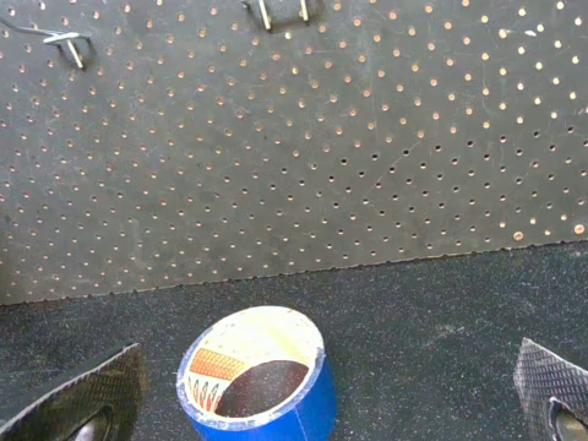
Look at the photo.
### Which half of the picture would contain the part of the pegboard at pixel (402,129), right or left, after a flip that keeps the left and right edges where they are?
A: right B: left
A

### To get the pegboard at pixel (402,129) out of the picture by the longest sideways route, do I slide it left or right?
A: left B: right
A

